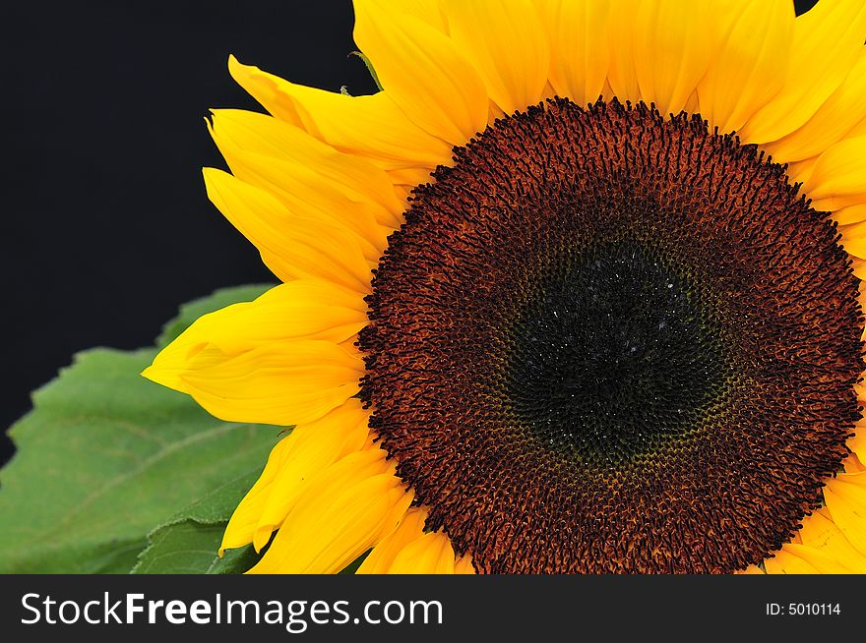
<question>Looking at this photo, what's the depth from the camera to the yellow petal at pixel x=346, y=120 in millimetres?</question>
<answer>~379 millimeters.</answer>
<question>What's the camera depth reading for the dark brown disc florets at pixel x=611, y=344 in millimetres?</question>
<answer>~375 millimeters.</answer>
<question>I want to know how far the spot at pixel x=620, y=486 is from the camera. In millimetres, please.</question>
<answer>~387 millimeters.</answer>
